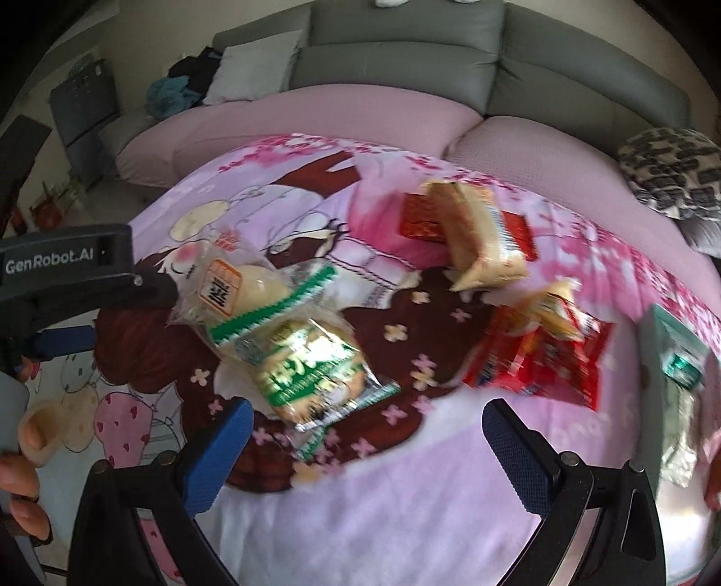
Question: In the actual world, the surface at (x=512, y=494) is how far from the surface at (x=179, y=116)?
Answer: roughly 1.429 m

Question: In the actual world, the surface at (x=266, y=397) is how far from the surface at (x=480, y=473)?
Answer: roughly 0.113 m

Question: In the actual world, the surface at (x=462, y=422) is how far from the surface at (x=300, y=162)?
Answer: roughly 0.319 m

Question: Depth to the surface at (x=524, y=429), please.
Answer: roughly 0.076 m

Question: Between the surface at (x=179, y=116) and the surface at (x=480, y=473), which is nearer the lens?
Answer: the surface at (x=480, y=473)

